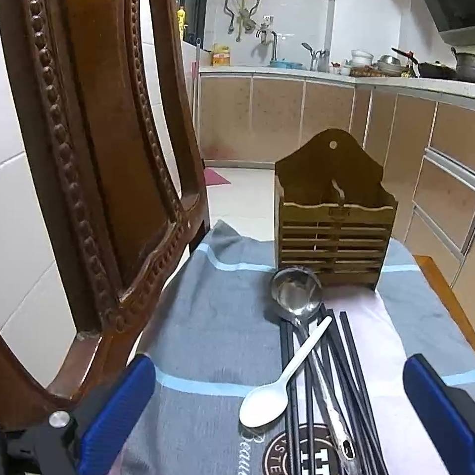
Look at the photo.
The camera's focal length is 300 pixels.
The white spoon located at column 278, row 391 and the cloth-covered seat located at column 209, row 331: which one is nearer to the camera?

The white spoon

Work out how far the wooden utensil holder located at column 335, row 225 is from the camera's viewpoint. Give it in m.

0.351 m

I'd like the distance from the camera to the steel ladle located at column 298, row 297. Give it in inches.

14.1 in

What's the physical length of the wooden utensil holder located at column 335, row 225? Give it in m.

0.206 m

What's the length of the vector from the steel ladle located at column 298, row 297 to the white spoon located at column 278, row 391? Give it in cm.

12.1 cm

